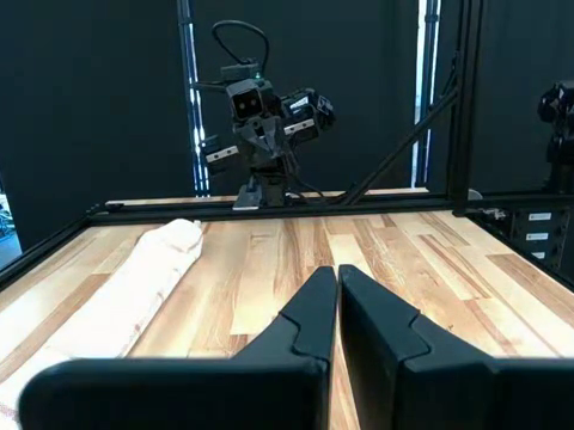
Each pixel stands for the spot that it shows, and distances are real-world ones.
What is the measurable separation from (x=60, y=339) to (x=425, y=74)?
1308mm

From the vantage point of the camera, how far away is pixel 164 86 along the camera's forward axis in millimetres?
1309

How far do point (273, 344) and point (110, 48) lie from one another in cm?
143.9

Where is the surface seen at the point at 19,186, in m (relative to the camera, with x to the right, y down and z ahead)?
(-0.939, -0.099, 1.395)

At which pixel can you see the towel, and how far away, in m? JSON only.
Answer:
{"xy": [146, 281], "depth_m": 0.475}

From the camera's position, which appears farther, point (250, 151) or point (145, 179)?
point (145, 179)

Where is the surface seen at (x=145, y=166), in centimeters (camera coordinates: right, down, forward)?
(-49.7, -17.0, 138.4)

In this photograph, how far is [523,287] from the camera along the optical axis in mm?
473

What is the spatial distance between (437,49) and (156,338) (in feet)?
4.14

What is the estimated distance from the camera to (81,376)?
3.5 cm

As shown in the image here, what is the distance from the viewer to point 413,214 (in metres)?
0.77

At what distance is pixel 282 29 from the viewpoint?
49.66 inches

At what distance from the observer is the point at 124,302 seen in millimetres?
428

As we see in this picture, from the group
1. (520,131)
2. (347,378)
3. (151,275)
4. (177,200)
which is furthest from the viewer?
(520,131)

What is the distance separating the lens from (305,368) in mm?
35

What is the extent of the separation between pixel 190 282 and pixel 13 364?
8.15 inches

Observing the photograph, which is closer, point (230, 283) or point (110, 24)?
point (230, 283)

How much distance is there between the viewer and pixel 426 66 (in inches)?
50.94
